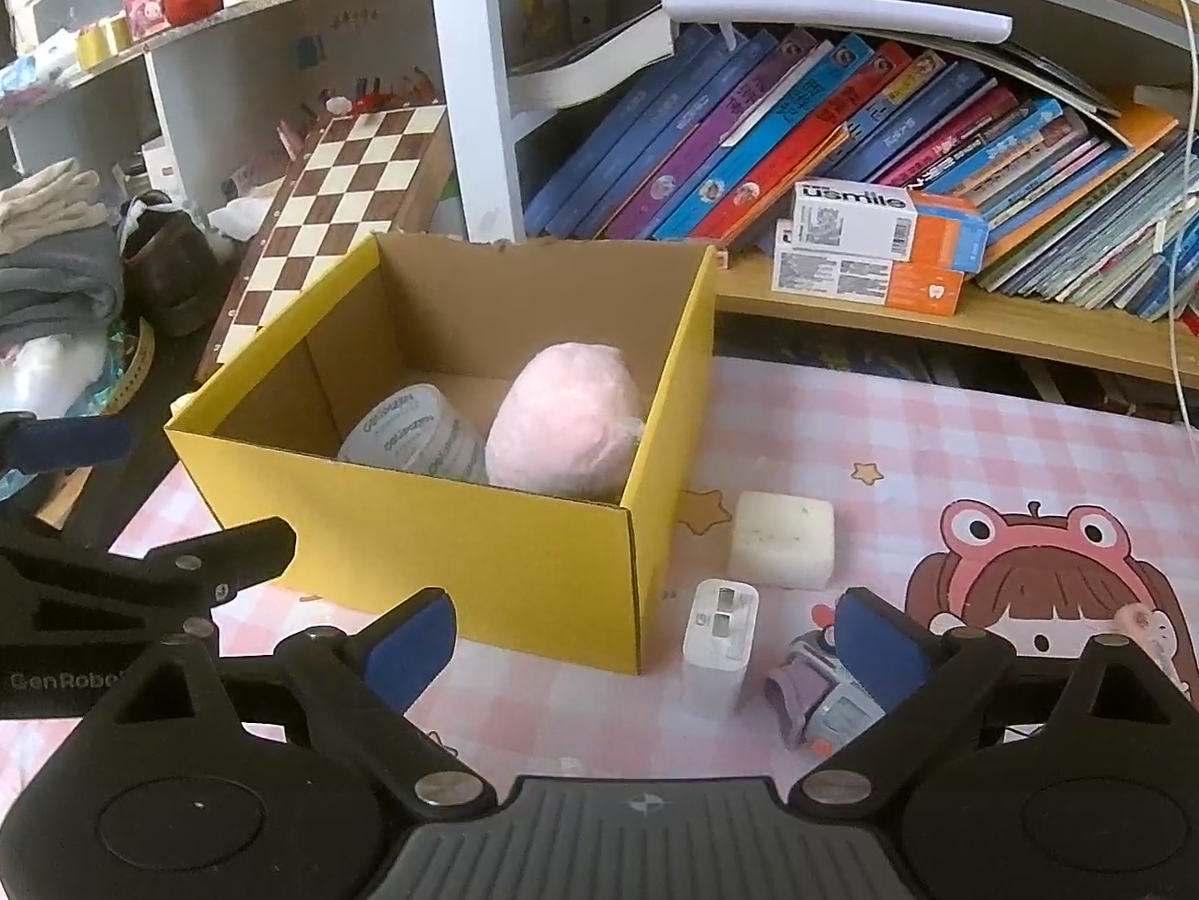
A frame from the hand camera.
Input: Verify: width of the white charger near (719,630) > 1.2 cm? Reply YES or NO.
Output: YES
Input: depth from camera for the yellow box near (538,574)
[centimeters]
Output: 25.4 cm
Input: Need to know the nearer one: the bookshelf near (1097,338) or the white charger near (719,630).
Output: the white charger
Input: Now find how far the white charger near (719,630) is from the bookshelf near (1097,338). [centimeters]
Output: 41.8 cm
